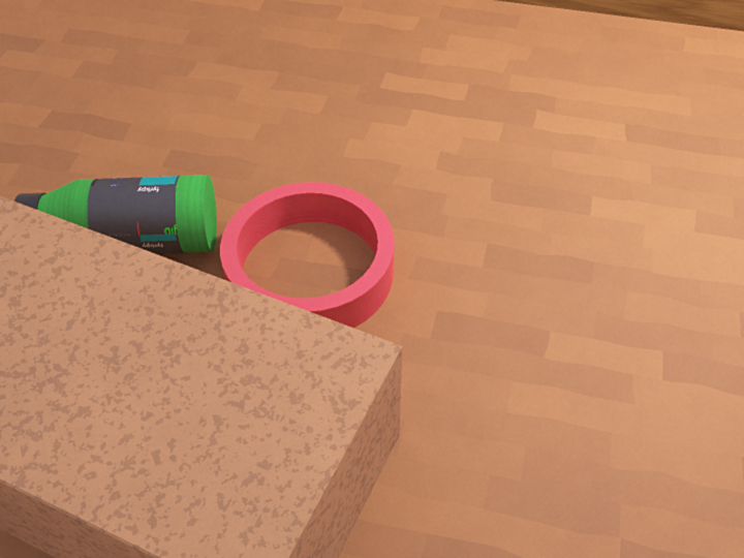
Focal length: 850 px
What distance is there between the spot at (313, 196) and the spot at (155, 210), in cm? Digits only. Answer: 9
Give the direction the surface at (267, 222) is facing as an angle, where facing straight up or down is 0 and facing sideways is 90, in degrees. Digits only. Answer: 90
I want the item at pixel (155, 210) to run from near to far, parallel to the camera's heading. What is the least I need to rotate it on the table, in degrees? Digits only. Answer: 88
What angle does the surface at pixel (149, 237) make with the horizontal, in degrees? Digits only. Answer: 77
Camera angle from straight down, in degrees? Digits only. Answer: 40
